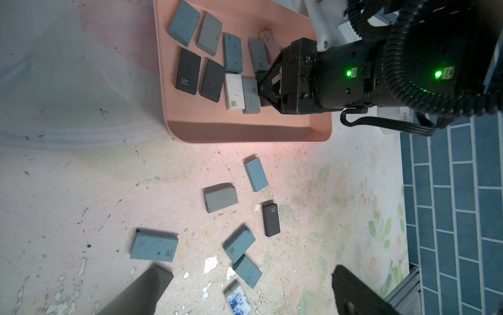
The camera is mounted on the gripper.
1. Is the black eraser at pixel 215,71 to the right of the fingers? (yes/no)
No
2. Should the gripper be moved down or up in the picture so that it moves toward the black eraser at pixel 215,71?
up
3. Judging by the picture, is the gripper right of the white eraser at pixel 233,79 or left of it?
right
